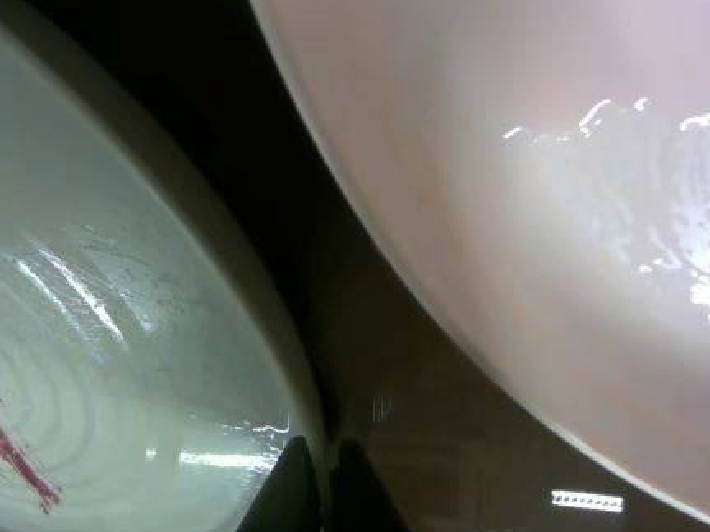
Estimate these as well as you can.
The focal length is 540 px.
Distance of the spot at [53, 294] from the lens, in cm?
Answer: 8.9
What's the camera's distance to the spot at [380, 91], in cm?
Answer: 6.1
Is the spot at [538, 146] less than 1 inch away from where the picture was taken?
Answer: no
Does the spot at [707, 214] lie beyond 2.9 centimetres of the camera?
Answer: yes
